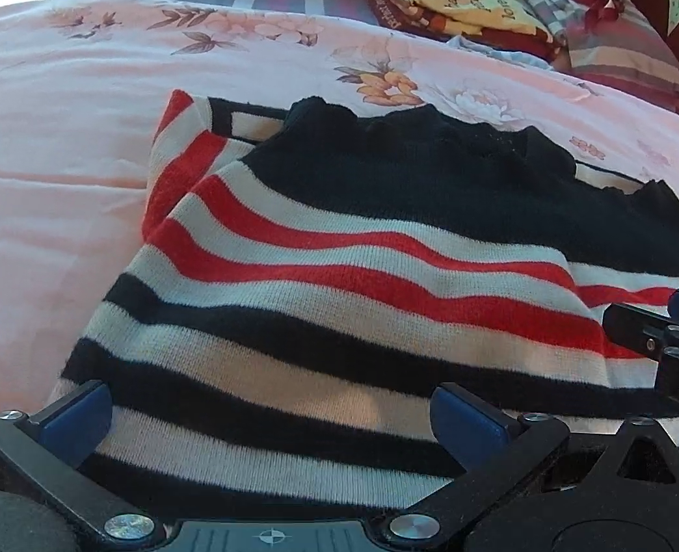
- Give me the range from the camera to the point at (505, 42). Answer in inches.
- Maybe 47 inches.
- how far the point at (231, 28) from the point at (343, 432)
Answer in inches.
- I'd say 15 inches.
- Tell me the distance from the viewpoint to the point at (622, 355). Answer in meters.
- 0.22 meters or so.
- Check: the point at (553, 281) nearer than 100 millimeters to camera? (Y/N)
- N
